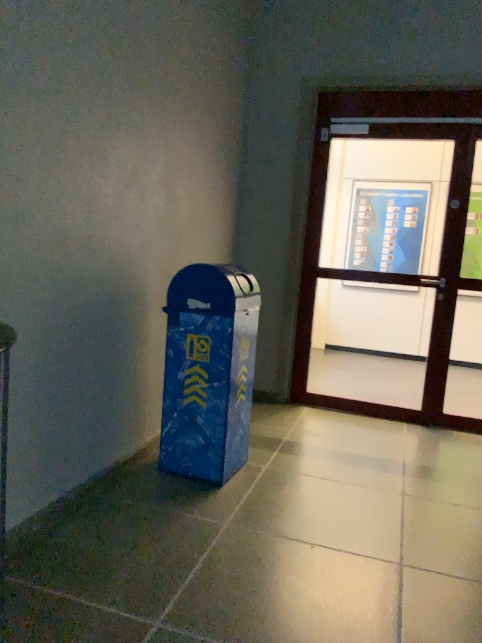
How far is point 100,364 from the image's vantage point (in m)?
2.52

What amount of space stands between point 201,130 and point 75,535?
238 centimetres

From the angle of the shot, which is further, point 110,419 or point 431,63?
point 431,63

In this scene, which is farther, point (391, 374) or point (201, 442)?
point (391, 374)

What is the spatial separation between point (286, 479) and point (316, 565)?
77cm

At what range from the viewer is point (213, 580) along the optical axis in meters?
1.88

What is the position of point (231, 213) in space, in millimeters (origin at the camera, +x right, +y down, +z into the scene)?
(-68, -755, 4020)

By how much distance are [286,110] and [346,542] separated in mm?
3096

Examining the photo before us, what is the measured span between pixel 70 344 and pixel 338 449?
1.81m

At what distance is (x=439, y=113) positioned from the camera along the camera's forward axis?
3748 millimetres

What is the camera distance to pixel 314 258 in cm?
416

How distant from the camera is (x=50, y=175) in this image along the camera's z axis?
2014 millimetres

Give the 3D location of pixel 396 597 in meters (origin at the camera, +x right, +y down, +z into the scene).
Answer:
(0.54, 0.98, 1.87)

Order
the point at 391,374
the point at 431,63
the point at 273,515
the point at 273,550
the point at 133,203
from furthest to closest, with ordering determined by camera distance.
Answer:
the point at 391,374
the point at 431,63
the point at 133,203
the point at 273,515
the point at 273,550

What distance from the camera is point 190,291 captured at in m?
2.63

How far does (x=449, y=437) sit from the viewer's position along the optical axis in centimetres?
362

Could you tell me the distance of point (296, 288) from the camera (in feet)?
13.6

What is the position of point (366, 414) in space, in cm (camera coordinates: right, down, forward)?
(95, 75, 403)

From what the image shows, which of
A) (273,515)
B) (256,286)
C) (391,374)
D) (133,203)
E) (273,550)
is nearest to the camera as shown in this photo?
(273,550)

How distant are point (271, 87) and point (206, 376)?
2.53 metres

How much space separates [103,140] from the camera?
2.33m

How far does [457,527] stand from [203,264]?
2.07m

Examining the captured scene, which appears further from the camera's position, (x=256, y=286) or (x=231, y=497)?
(x=256, y=286)
